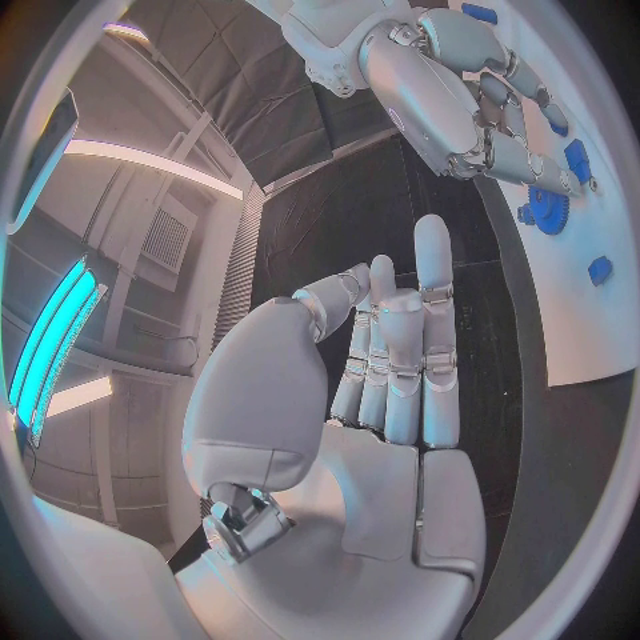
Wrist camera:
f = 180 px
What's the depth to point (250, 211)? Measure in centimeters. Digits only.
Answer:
142.4
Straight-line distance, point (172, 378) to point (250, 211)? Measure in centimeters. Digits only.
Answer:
139.4
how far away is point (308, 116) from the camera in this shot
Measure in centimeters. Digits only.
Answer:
81.4
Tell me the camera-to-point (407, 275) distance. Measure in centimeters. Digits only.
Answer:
68.6
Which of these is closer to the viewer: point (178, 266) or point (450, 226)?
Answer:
point (450, 226)
